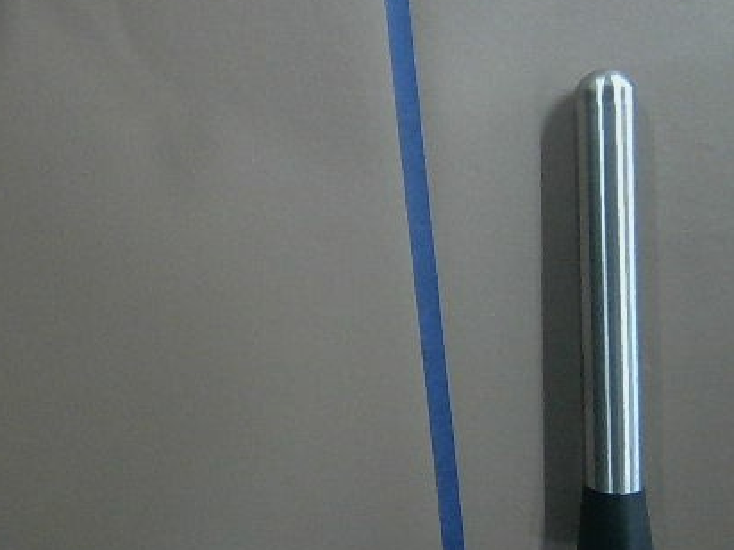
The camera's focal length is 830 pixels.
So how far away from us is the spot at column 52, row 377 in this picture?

13.8 inches.

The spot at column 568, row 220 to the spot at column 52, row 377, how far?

9.0 inches.

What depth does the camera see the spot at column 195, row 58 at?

13.2 inches.

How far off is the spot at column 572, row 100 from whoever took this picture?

13.7 inches.

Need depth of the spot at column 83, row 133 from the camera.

13.3 inches.

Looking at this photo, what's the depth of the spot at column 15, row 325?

13.7 inches.

